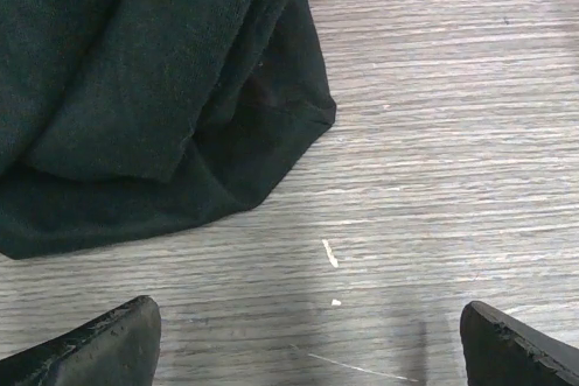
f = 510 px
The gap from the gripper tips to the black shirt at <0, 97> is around 104mm.
